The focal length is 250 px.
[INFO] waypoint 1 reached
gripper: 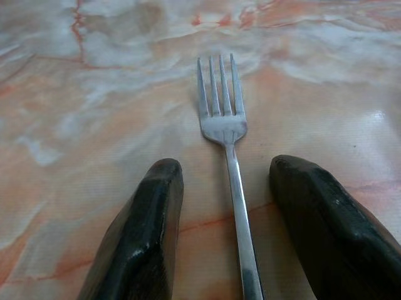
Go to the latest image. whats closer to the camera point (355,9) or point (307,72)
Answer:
Point (307,72).
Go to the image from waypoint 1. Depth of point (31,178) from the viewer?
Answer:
12.0 cm.
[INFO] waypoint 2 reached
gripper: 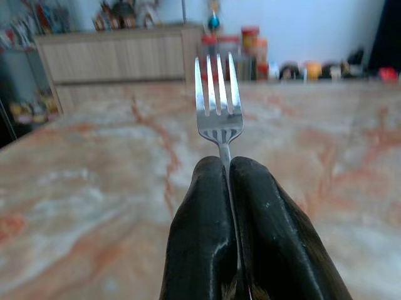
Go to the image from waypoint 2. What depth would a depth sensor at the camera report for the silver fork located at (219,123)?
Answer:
12.6 cm.
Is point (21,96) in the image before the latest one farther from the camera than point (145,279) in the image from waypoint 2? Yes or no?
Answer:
No.
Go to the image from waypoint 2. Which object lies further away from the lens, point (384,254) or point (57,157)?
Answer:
Point (57,157).
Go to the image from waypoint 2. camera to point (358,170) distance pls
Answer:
32.8 cm.
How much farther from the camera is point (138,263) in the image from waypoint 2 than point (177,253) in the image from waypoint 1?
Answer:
12.3 cm.
